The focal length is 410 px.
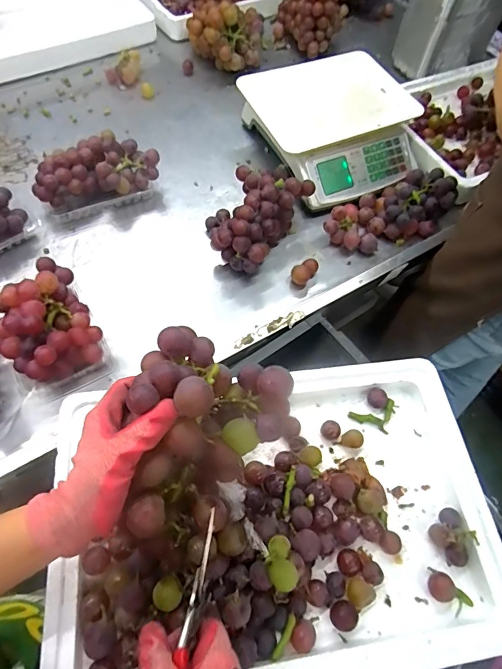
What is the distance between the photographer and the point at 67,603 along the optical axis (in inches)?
14.71

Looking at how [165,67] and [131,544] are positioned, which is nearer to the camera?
[131,544]

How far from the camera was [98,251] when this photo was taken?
66.6 cm

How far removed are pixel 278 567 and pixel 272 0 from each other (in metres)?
1.181

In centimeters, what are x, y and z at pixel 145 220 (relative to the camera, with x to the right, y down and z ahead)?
(-18.1, -19.4, 69.7)

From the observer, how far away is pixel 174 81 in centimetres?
88.4

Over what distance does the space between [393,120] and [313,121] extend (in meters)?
0.142

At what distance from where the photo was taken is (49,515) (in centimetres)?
29.3

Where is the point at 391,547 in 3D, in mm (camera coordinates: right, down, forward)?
(148, 223, 428)

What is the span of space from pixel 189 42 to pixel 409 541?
1035 millimetres

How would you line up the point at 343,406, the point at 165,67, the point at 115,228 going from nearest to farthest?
the point at 343,406 < the point at 115,228 < the point at 165,67

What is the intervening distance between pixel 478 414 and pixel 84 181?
142.9 cm

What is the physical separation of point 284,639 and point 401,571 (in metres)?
0.142

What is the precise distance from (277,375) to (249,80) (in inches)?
23.97

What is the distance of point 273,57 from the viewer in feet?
3.057

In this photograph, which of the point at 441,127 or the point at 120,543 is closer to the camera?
the point at 120,543

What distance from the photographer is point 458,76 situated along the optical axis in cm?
85.6

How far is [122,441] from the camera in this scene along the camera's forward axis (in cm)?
29.7

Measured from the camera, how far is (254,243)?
60.6 centimetres

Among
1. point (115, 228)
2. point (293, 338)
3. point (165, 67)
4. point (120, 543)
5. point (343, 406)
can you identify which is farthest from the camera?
point (165, 67)

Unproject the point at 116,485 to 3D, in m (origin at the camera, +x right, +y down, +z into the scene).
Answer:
(-0.098, 0.109, 0.296)

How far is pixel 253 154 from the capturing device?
782mm

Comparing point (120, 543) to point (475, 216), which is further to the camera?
point (475, 216)
